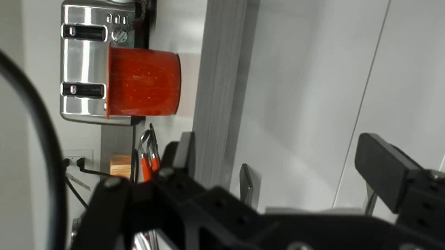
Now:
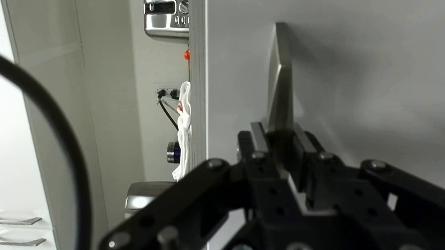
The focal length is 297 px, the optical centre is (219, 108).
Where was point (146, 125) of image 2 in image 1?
[40, 201]
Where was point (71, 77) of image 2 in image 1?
out of view
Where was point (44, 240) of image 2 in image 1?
out of view
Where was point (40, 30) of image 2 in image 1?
out of view
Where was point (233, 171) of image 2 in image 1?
on the gripper
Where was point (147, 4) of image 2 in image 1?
[67, 84]
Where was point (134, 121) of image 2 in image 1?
[22, 198]
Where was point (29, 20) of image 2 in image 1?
out of view
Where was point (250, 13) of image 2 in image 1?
out of view
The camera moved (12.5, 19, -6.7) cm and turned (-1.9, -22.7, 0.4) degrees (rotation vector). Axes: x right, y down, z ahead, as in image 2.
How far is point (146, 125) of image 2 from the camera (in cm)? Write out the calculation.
Same point in image 1: (40, 201)
Lens distortion: small
Without the rotation = (40, 201) rotated by (1.9, 22.7, -0.4) degrees = (177, 179)
Parallax in y = 179 - 125 = 54 px
Pixels from centre = 179 - 108 = 71 px
Depth = (focal length × move down - pixels from centre × move ahead) / parallax = (297 × 19 - 71 × (-6.7)) / 54 = (5643 - (-475.7)) / 54 = 6118.7 / 54 = 113.3 cm
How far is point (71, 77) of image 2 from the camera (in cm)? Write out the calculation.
Same point in image 1: out of view, so can't triangulate
Estimated depth ≈ 97.7 cm
